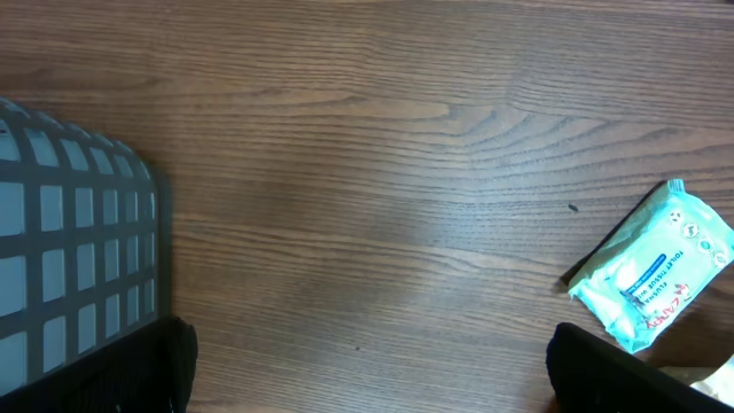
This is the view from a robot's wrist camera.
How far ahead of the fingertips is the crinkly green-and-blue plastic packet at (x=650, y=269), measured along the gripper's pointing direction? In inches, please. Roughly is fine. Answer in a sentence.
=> Along the gripper's pointing direction, the crinkly green-and-blue plastic packet at (x=650, y=269) lies ahead of the fingertips by 6 in.
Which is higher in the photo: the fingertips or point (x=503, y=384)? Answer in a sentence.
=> The fingertips are higher in the photo.
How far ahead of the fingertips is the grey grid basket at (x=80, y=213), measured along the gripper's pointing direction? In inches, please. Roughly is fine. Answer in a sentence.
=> Along the gripper's pointing direction, the grey grid basket at (x=80, y=213) lies ahead of the fingertips by 5 in.
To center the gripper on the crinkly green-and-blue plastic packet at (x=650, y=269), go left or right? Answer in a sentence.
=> With the gripper as reference, the crinkly green-and-blue plastic packet at (x=650, y=269) sits to the right.
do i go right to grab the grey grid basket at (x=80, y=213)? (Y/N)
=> N.
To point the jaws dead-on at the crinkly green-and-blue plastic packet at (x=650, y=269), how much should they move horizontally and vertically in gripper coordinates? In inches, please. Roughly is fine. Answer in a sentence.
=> The alignment correction needed for the crinkly green-and-blue plastic packet at (x=650, y=269) in the gripper's frame is 8 in to the right and 4 in down.
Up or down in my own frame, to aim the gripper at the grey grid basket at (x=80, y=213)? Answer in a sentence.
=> For pointing at the grey grid basket at (x=80, y=213), the required vertical shift in the gripper frame is down.
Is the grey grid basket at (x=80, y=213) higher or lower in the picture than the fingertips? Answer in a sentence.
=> The grey grid basket at (x=80, y=213) is higher in the picture.
